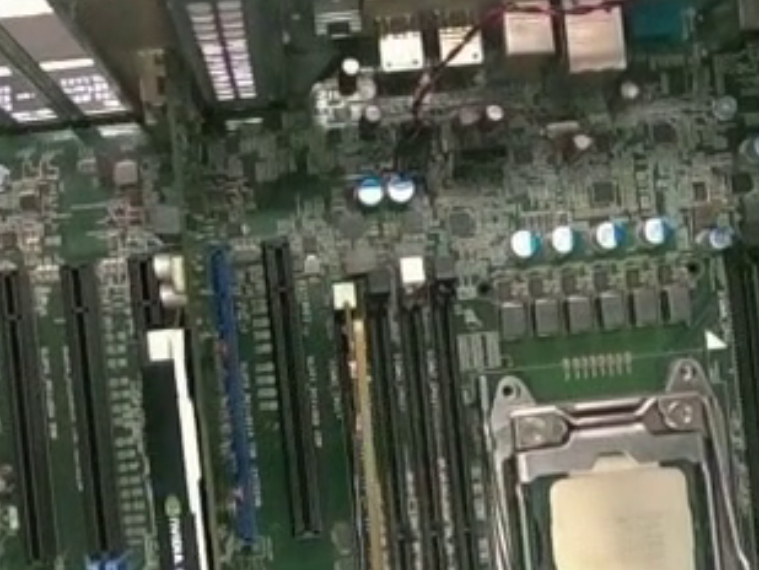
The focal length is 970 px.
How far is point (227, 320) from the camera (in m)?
0.292
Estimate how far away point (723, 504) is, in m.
0.301
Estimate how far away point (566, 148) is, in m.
0.302
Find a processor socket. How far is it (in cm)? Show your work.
Position in the image: (620, 529)
Edge pixels: (498, 531), (732, 504)
Size in the image = √((732 - 498)² + (531 - 504)²) = 236 px
True size ≈ 7.4 cm
Depth = focal length · true size / size in the image = 970 · 7.4 / 236 = 30.4 cm
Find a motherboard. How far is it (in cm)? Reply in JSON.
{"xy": [40, 219], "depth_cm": 30.0}
